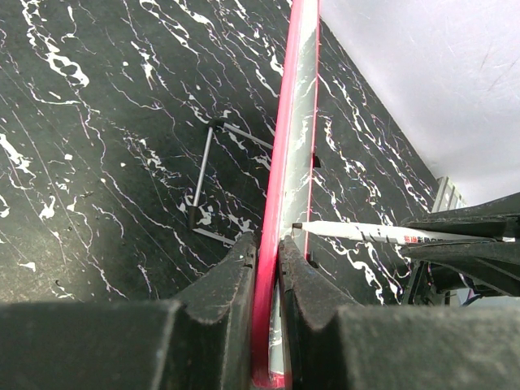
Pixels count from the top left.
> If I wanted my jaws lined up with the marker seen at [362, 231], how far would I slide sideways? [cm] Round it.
right 5
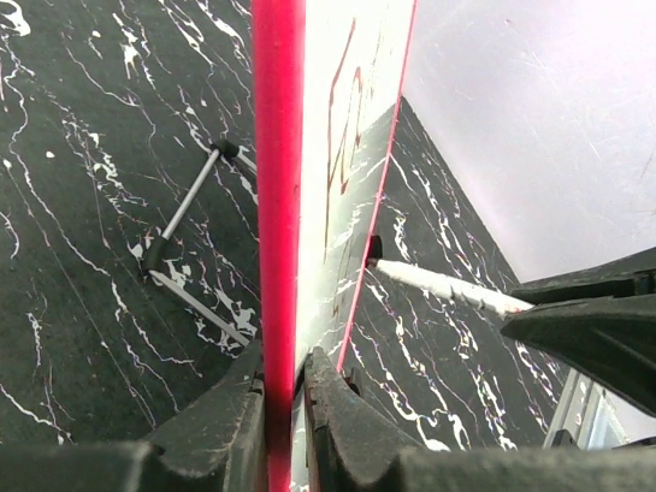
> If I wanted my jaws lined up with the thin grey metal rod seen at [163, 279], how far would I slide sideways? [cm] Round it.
left 8
